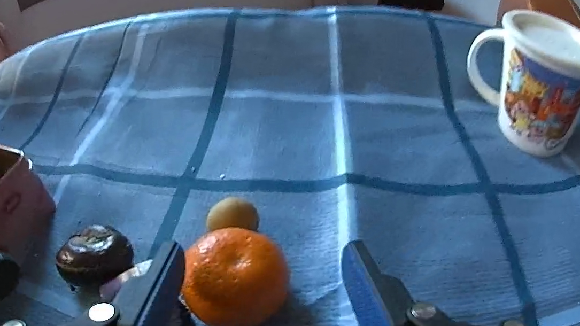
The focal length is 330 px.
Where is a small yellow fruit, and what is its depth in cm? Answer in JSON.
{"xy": [233, 211], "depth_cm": 16.7}
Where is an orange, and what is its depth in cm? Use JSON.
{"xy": [236, 271], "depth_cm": 12.3}
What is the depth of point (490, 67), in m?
0.238
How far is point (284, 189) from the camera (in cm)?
20.1
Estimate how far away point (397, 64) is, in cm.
27.3
